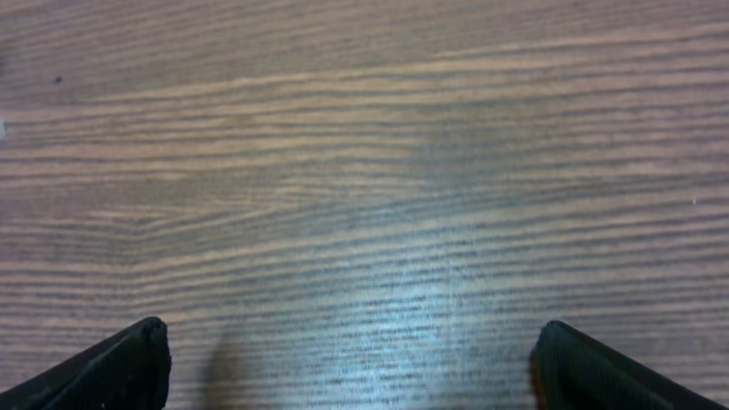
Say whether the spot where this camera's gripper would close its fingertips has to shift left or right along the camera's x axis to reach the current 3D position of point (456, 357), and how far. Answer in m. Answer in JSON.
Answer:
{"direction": "right", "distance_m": 0.028}

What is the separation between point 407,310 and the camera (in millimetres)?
115

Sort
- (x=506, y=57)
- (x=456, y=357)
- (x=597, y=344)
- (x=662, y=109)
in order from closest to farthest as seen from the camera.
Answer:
(x=597, y=344), (x=456, y=357), (x=662, y=109), (x=506, y=57)

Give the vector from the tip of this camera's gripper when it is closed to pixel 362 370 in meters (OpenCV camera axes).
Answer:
(0.001, 0.014, 0.013)

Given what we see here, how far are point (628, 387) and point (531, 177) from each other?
0.079 metres

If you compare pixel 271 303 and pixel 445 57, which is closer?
pixel 271 303

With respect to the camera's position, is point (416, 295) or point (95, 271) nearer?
point (416, 295)

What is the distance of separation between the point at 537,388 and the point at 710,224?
76 mm

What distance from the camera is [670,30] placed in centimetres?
15.4

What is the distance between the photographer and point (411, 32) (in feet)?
0.576

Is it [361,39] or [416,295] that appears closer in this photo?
[416,295]

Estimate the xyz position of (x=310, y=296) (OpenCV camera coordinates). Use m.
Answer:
(-0.017, 0.031, 0.121)

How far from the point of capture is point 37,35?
0.732 ft

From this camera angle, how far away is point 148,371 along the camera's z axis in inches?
3.36

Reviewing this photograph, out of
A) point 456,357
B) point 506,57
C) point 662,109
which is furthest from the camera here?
point 506,57

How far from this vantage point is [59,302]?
133 mm

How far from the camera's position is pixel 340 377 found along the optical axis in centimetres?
10.8

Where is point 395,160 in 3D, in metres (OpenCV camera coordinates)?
(0.013, -0.017, 0.142)

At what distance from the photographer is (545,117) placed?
141 millimetres

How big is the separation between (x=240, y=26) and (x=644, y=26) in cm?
19.1

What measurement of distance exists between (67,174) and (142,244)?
0.060 metres

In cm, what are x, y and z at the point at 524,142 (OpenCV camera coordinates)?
(6.1, -2.3, 13.7)

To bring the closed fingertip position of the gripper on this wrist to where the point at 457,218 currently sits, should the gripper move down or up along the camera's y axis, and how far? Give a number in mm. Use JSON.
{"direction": "up", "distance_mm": 30}

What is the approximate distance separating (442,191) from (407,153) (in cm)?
2.2

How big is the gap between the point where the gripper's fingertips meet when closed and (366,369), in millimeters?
19

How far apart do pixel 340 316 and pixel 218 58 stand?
0.146 m

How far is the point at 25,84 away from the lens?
7.90 inches
